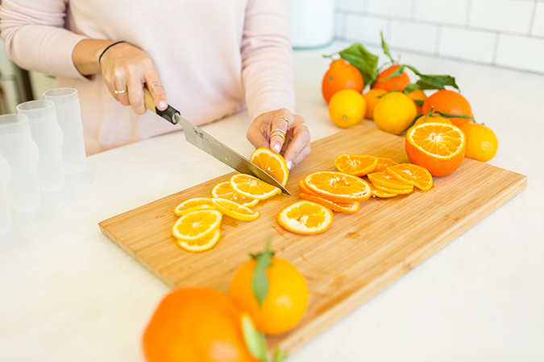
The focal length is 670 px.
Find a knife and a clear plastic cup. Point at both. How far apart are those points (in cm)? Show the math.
Knife: at (211, 143), depth: about 86.4 cm
Clear plastic cup: at (71, 135), depth: about 84.0 cm
Gap in the image plane: about 17.5 cm
Depth gap = 86.4 - 84.0 = 2.4 cm
Total distance = sqrt(gap in the image plane^2 + depth gap^2) = sqrt(17.5^2 + 2.4^2) = 17.7 cm
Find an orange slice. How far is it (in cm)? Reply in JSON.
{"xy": [338, 187], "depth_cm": 80.5}
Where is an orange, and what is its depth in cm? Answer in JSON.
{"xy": [276, 297], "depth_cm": 59.1}
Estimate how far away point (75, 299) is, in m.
0.678
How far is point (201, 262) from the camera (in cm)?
70.5
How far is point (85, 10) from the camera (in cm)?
96.0
